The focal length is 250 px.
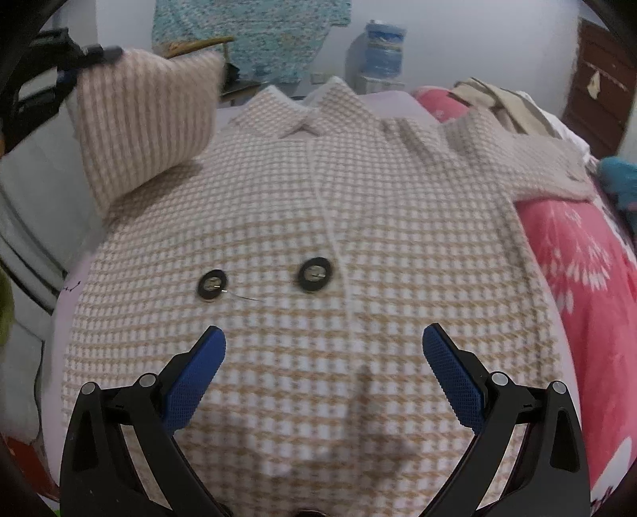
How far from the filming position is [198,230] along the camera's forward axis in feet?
0.683

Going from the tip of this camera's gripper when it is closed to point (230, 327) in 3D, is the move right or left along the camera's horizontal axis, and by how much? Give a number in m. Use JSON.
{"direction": "left", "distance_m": 0.063}

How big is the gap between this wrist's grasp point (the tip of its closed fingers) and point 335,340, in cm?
2.0

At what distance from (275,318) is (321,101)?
14.18 inches

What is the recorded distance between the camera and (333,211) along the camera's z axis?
0.716 ft

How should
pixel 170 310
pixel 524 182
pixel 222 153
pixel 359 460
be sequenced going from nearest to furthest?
pixel 359 460 < pixel 170 310 < pixel 524 182 < pixel 222 153

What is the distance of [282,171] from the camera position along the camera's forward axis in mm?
255

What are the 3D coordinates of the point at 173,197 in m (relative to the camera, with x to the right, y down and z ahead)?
(-0.172, -0.074, 0.238)

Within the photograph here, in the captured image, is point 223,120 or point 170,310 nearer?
point 170,310

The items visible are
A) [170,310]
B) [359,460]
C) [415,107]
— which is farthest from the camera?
[415,107]

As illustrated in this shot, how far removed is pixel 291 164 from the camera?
26.3 cm

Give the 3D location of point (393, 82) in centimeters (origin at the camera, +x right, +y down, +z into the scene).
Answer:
(43.5, -112.8, 121.1)

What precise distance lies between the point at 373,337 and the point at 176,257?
0.176m

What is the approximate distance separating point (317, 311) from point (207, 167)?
0.231 meters

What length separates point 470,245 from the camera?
0.596 ft

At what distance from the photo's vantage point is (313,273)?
0.171 metres

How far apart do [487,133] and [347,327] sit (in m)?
0.299

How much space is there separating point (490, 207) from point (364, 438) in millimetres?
224

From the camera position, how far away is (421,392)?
125mm

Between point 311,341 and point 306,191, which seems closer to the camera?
point 311,341

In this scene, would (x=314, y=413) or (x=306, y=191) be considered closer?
(x=314, y=413)

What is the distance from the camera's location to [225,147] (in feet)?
0.959

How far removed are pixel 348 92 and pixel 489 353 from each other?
398mm

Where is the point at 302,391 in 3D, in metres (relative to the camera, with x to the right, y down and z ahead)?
(-0.012, 0.073, 0.125)

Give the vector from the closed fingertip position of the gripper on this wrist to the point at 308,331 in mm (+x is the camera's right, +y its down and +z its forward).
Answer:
(-11, 6, 19)

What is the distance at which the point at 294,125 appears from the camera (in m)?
0.334

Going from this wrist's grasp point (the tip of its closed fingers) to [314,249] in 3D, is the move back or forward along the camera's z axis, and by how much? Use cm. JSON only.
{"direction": "forward", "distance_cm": 5.6}
